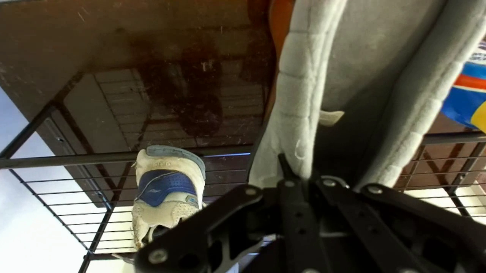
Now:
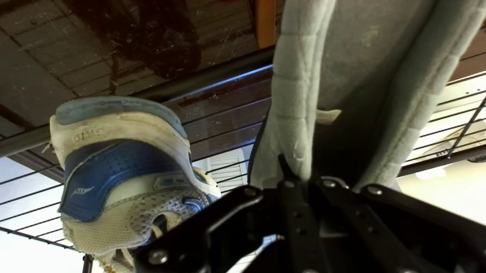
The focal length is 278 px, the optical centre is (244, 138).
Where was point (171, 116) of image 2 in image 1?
[202, 165]
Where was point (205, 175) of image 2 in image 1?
hidden
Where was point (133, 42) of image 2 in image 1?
[184, 112]
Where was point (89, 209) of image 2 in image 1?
[156, 200]
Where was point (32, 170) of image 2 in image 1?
[71, 177]
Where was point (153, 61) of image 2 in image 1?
[192, 126]
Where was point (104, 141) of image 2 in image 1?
[169, 170]
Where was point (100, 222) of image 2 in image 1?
[159, 208]
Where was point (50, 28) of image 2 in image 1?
[139, 94]
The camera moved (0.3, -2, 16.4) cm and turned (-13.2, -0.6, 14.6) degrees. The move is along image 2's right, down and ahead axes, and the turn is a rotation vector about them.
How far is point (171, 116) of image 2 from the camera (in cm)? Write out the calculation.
In image 1: (202, 165)
Lens distortion: small
With the camera's turn undone = (202, 165) rotated by (13.2, 0.6, -14.6) degrees = (205, 111)
Parallax in x = 205 − 171 = 34 px
Pixels from centre = 205 − 244 = -39 px
Depth = (focal length × move right − pixels from centre × move ahead) ÷ parallax = (278 × 0.3 − (-39) × 16.4) ÷ 34 = (83.4 − (-639.6)) ÷ 34 = 723 ÷ 34 = 21.3 cm
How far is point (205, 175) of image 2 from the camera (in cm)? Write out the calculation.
In image 1: hidden, so can't triangulate
Estimated depth ≈ 29.7 cm
